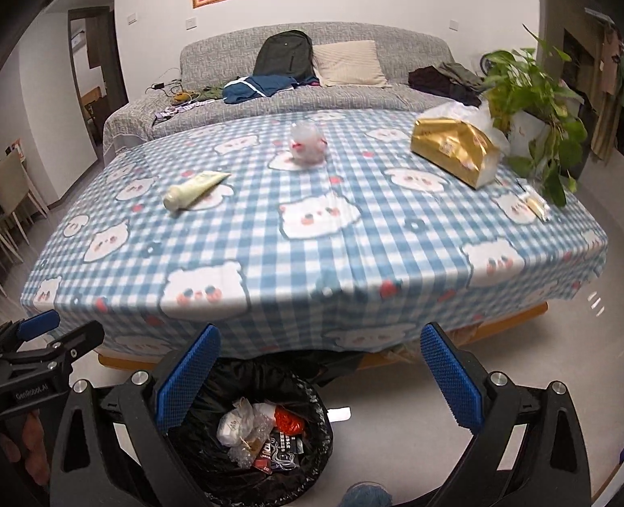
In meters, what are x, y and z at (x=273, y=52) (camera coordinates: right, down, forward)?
(-0.252, -1.248, 1.164)

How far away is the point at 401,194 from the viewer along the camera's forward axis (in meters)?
0.330

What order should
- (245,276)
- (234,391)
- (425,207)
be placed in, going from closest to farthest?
(245,276) < (425,207) < (234,391)

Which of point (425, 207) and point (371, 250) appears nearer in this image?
point (371, 250)

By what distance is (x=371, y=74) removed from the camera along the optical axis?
1180 millimetres

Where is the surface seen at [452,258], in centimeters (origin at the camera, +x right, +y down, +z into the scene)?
(15.5, 0.5, 24.6)

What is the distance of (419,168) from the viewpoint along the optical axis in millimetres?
385

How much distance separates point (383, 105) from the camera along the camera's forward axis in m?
0.990

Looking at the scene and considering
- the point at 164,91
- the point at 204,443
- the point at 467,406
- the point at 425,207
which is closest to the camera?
the point at 467,406

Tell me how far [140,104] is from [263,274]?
1368mm

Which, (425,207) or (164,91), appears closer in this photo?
(425,207)

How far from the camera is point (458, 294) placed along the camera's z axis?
0.835 feet

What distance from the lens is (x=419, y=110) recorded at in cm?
98.0

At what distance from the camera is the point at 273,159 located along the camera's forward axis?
1.374ft

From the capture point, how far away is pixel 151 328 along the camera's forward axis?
252 millimetres

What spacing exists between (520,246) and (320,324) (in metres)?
0.290

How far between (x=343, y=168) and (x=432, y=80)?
1421 millimetres

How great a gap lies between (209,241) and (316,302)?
0.149 m

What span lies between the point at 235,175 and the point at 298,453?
1.803ft

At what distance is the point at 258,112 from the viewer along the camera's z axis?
0.978m

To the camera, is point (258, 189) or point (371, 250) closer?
point (371, 250)

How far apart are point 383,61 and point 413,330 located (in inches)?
66.65

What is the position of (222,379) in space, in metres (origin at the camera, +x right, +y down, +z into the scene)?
(-0.172, 0.237, 0.409)
